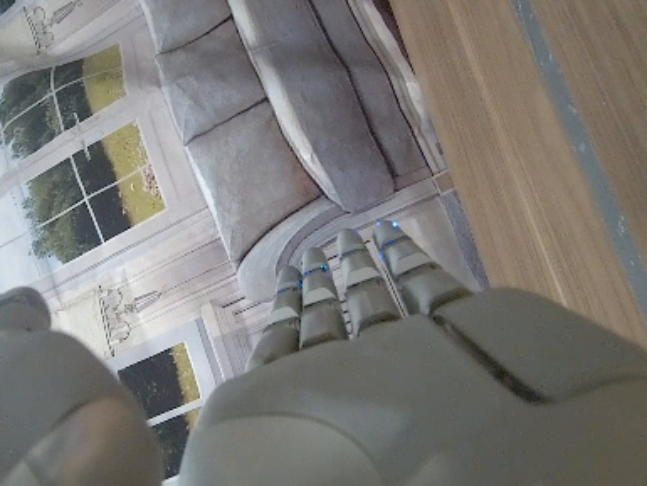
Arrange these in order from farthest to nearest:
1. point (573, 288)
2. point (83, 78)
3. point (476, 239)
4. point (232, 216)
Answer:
point (83, 78) → point (232, 216) → point (476, 239) → point (573, 288)

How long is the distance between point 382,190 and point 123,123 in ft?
1.377

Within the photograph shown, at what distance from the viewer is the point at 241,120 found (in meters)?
0.553

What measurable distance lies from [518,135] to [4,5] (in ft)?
3.087

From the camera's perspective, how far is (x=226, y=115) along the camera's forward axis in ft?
1.824

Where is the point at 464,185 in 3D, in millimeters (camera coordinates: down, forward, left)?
(-64, 489, -167)

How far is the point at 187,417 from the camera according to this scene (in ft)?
1.679

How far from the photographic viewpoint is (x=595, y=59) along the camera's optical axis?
0.235m

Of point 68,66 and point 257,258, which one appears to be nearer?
point 257,258

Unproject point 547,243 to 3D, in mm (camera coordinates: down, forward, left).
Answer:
(1, 343, -182)

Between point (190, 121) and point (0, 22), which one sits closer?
point (190, 121)

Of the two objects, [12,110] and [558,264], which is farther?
[12,110]

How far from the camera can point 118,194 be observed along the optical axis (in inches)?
22.10

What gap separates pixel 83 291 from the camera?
562mm

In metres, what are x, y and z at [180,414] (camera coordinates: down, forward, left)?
(0.231, 0.514, 0.210)

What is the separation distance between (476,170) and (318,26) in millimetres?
333

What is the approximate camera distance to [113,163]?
1.850ft

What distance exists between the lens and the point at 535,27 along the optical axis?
275mm

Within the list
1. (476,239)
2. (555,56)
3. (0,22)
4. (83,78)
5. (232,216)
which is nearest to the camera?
(555,56)

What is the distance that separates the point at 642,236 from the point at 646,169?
0.126 feet

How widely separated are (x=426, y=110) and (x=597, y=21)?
1.067ft

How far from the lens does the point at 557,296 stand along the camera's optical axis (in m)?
0.352

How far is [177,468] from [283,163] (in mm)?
433
